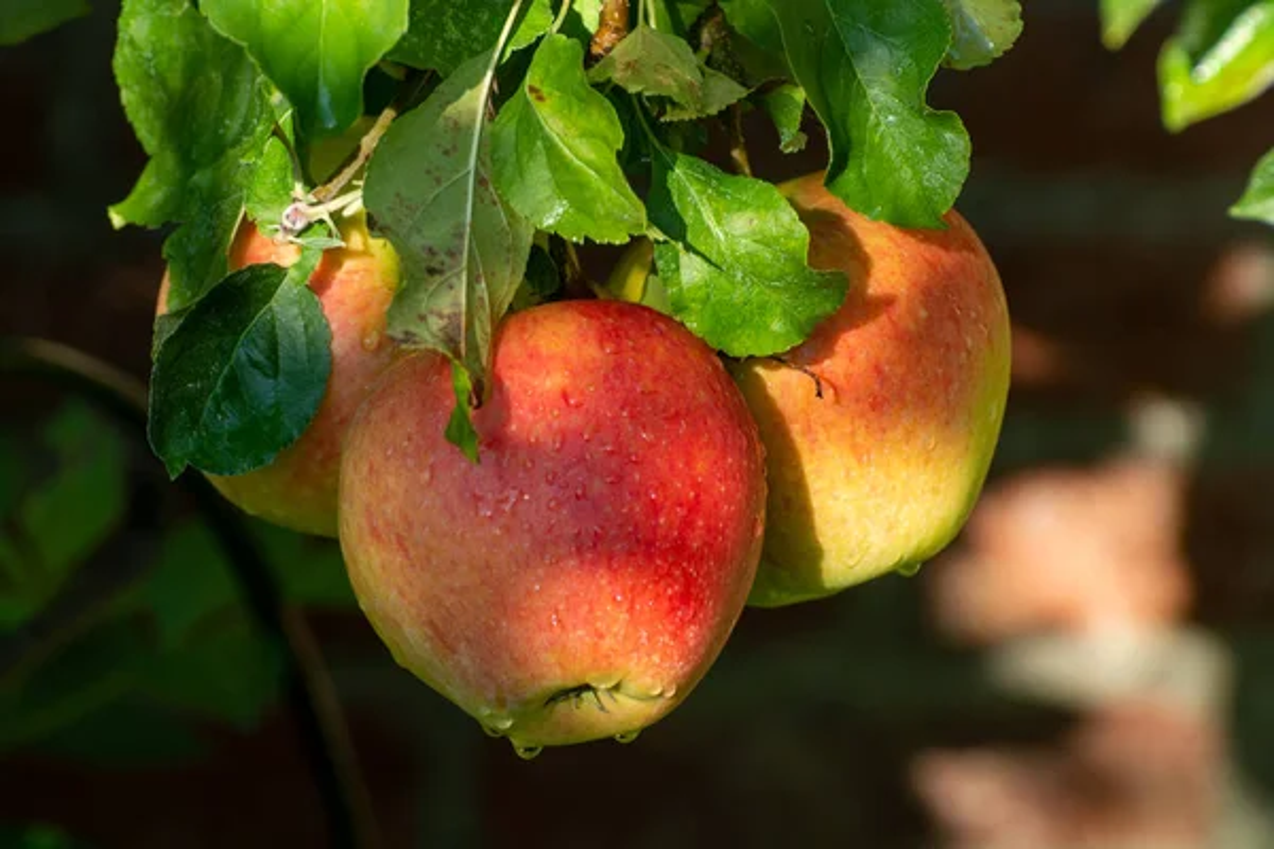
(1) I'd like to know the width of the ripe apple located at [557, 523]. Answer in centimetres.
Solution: 8.0 cm
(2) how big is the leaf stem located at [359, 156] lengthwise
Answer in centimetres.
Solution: 2.3 cm
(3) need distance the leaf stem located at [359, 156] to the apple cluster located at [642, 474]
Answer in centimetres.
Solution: 8.1 cm
